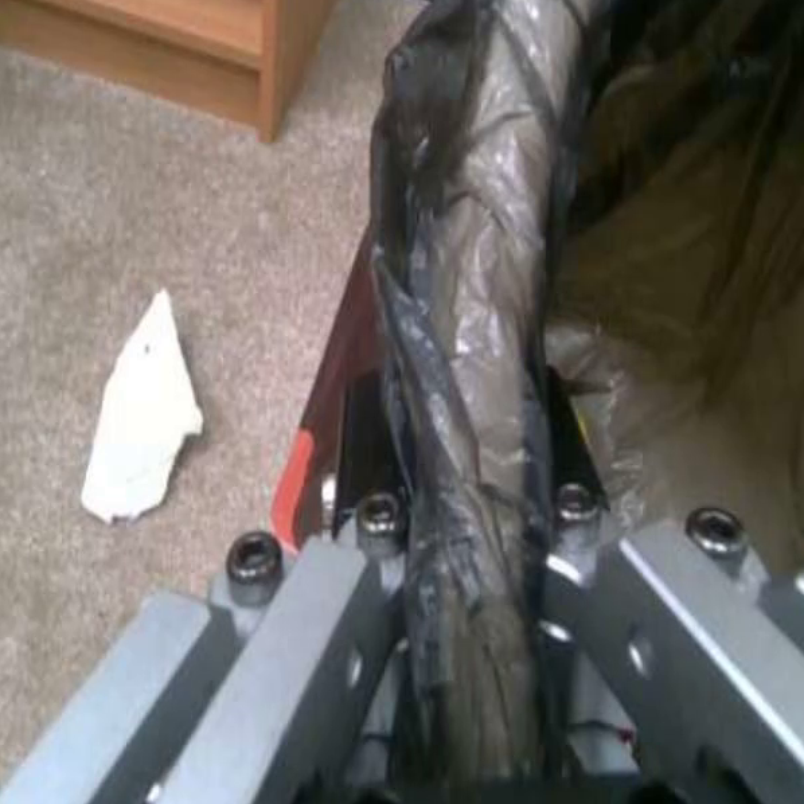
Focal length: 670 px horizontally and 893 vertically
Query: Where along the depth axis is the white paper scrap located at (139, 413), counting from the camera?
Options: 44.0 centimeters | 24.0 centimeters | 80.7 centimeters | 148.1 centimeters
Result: 44.0 centimeters
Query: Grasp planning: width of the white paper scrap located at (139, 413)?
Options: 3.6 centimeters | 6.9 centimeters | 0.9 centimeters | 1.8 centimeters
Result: 6.9 centimeters
